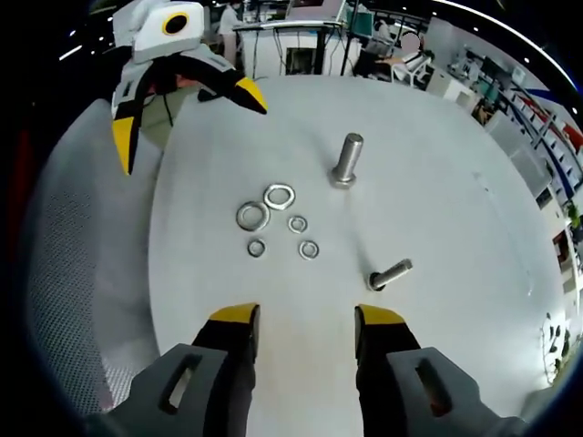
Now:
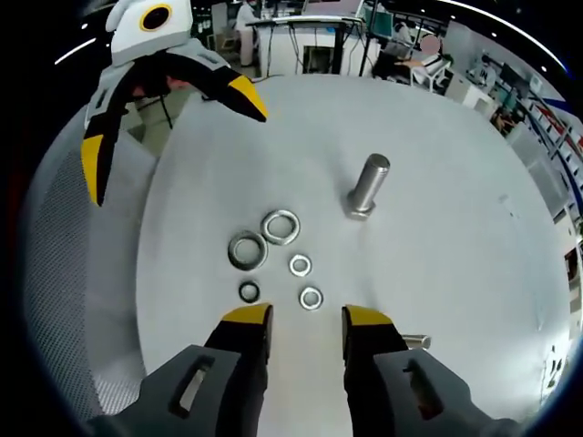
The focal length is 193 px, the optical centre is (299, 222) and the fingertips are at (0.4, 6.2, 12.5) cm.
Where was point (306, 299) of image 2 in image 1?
[304, 250]
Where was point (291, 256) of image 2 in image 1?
[289, 218]
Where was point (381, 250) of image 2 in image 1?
[364, 212]
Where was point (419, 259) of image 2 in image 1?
[398, 219]
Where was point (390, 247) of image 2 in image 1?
[371, 209]
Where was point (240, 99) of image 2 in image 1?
[245, 96]
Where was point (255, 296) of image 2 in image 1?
[261, 251]
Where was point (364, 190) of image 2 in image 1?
[345, 163]
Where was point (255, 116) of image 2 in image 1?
[258, 109]
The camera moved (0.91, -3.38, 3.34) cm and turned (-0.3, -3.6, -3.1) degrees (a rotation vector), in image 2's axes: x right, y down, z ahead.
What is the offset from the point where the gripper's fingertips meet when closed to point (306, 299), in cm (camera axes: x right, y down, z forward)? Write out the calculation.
Match in image 1: (304, 250)
Lens distortion: too large to triangulate
Estimated depth ≈ 14.1 cm
Right of the camera ≈ 0.5 cm
Down from the camera ≈ 6.0 cm
From the fingertips = (right, down, depth) - fingertips = (0.5, 6.0, 14.1) - (0.4, 6.2, 12.5) = (0.1, -0.2, 1.6) cm
Between the fingers? no
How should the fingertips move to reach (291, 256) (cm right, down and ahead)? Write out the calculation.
Match in image 1: (289, 218)
Lens distortion: small
Corrected for the turn = (289, 218) rotated by (0.3, 3.6, 3.1) degrees = (301, 217)
Parallax in y = 217 - 256 = -39 px
Pixels from centre = 217 - 222 = -5 px
Depth = (focal length · move down - pixels from centre · move ahead) / parallax = (193 · (-3.38) - (-5) · 3.34) / (-39) = (-652.34 - (-16.7)) / (-39) = -635.64 / (-39) = 16.3 cm
Right of the camera = (x - centre x) · depth / focal length = (291 - 299) · 16.3 / 193 = -0.7 cm
Down from the camera = (y - centre y) · depth / focal length = (256 - 222) · 16.3 / 193 = 2.9 cm
From the fingertips = (right, down, depth) - fingertips = (-0.7, 2.9, 16.3) - (0.4, 6.2, 12.5) = (-1.1, -3.3, 3.8) cm
Between the fingers? no
